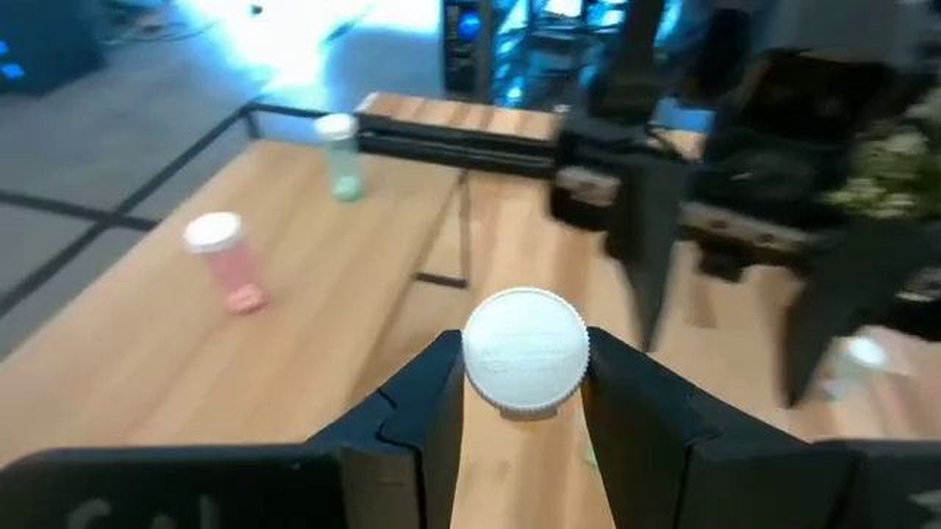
the white cap depth value: 9.9 cm
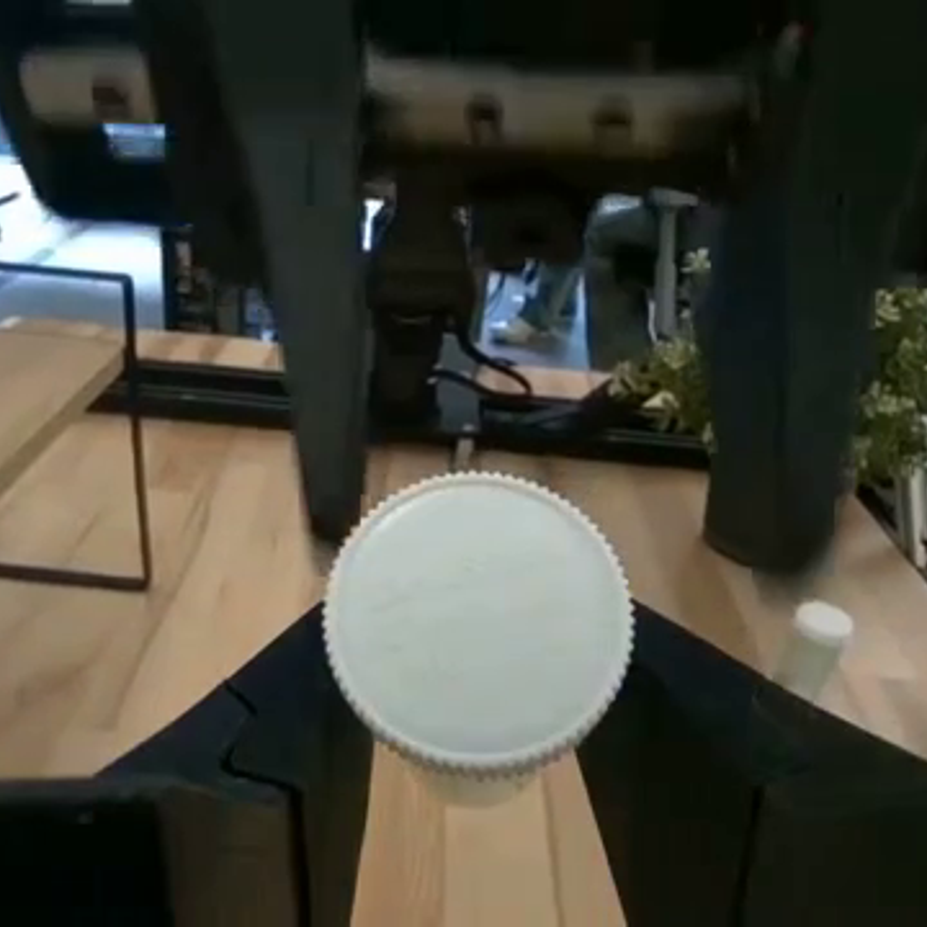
the white ribbed cap depth value: 7.1 cm
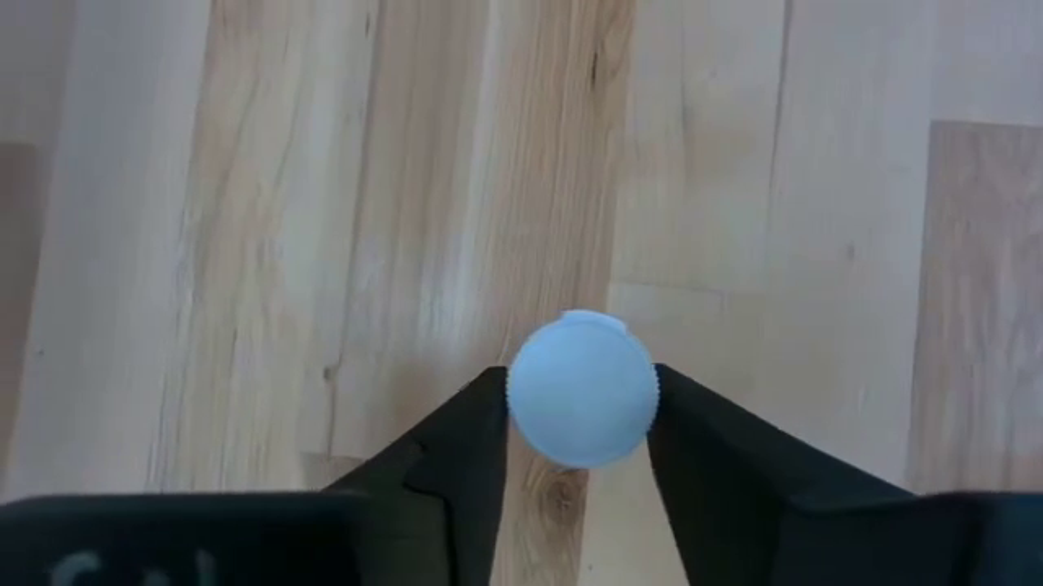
the white cap depth value: 9.3 cm
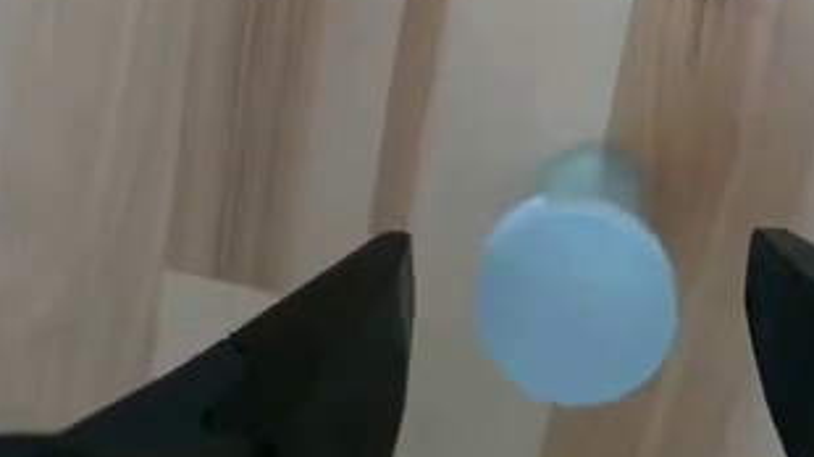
the white-capped bottle depth value: 10.7 cm
